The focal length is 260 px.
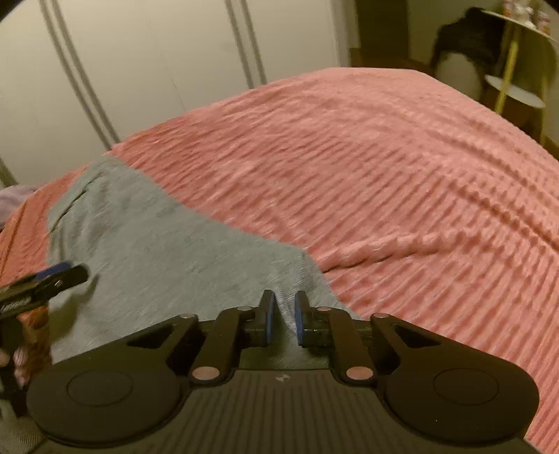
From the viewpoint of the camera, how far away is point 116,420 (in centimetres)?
3.5

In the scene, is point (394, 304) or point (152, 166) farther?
point (152, 166)

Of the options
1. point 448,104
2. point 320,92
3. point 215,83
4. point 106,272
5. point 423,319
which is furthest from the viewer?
point 215,83

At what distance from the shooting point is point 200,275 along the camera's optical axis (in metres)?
0.179

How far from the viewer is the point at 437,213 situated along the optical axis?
207 millimetres

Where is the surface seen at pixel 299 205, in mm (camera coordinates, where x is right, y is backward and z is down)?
(18, -248, -30)

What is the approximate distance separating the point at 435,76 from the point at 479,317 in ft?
5.707

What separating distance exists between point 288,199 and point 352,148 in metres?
0.106

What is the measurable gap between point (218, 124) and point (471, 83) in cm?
156.3

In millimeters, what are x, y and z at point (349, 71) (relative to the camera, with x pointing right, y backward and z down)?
(145, -461, -350)

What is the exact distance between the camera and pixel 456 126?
28.1 cm

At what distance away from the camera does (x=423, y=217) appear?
20.8 cm

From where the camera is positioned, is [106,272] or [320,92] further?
[320,92]

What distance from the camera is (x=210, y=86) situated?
3.455 feet

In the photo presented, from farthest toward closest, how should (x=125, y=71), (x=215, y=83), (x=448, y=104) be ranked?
(x=215, y=83) → (x=125, y=71) → (x=448, y=104)

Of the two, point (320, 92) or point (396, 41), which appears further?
point (396, 41)

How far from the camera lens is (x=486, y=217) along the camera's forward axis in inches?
7.45

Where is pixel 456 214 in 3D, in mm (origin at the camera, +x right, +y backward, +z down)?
(160, -201, -20)

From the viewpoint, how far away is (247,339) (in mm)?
89

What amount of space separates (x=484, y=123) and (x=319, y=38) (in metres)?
1.099

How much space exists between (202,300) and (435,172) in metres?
0.253

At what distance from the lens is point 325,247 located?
0.213 meters

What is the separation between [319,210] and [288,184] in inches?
2.06
